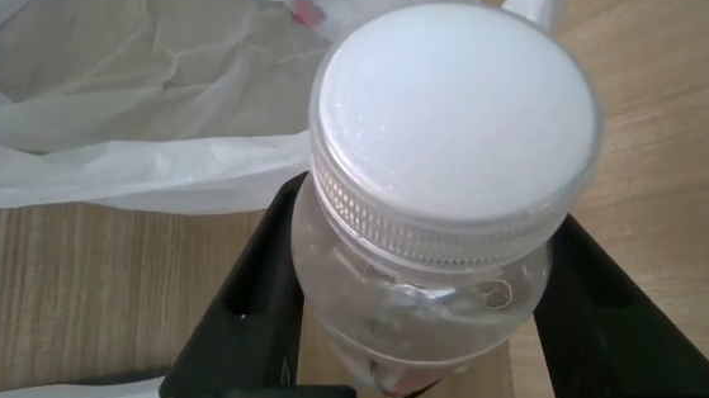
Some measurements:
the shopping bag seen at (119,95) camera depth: 8.9 inches
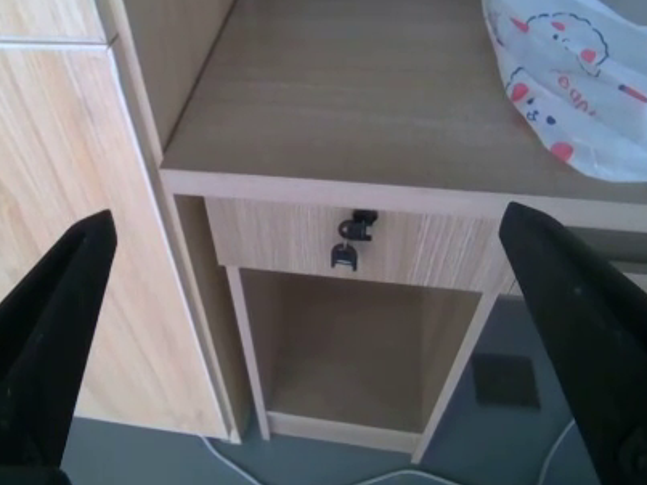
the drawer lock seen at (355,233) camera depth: 18.8 inches
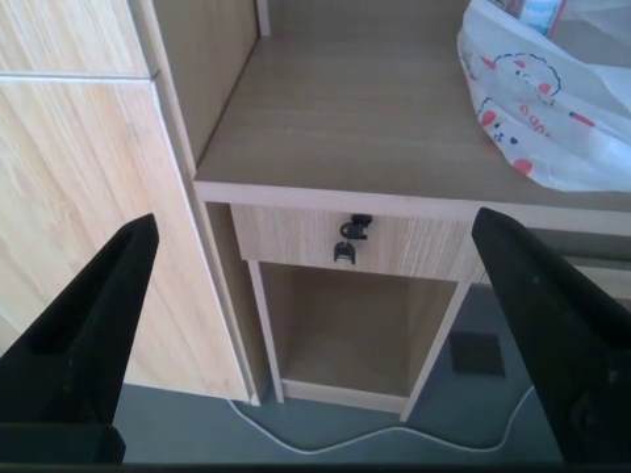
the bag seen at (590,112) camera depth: 14.9 inches
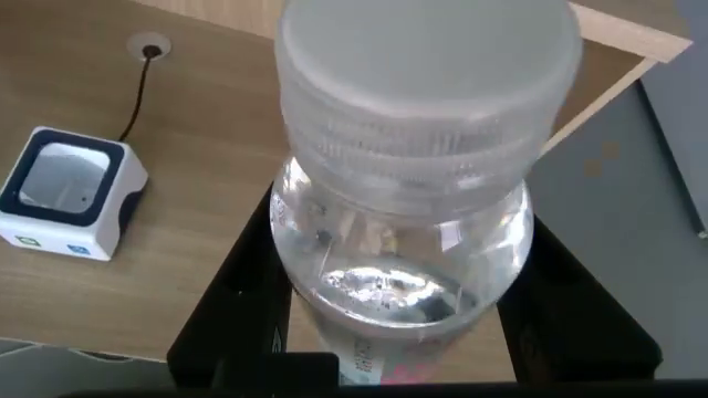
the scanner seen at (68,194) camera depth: 13.6 inches
